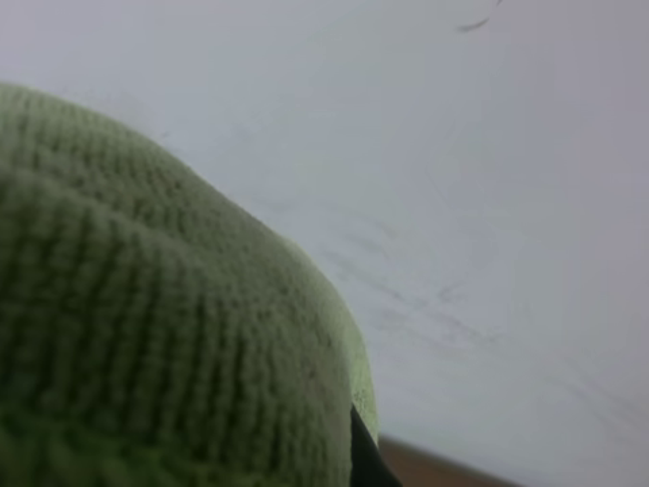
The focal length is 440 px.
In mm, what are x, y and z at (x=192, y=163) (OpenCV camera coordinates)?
(-77, -47, 251)

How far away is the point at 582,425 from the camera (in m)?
0.44

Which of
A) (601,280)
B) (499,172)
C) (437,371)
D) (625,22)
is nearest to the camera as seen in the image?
(625,22)

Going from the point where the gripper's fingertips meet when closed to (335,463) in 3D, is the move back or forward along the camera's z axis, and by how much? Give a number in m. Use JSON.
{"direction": "back", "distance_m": 0.035}

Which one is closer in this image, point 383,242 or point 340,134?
point 340,134

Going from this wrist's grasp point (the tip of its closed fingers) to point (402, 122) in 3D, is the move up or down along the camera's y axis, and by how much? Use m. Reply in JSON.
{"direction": "up", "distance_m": 0.098}

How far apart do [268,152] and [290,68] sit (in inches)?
1.94

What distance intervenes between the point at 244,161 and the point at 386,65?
93mm

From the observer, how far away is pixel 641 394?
0.41 meters

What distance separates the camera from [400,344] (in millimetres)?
362

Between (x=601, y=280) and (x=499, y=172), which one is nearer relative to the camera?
(x=499, y=172)

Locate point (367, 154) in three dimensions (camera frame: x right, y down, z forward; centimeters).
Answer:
(2.4, -5.0, 25.0)

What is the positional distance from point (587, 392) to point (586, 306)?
12.2 cm

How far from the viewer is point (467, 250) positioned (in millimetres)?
298

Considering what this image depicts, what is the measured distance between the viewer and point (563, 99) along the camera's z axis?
229 mm

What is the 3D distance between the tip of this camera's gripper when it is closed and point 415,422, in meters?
0.39

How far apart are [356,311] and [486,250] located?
0.340 feet

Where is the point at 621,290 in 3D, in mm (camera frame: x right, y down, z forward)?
(210, 33, 322)

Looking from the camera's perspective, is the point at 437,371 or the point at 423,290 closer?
the point at 423,290

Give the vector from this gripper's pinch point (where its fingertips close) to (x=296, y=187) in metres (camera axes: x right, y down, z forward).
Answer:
(-0.010, -0.068, 0.169)

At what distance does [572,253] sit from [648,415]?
0.24m

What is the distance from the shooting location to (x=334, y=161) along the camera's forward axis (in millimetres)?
253

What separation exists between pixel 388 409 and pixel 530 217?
0.778 ft

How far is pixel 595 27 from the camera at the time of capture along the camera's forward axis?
0.21 metres

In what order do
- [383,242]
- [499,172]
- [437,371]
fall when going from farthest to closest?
[437,371]
[383,242]
[499,172]

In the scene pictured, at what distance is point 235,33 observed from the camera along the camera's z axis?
0.674 feet

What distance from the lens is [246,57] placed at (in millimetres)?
213
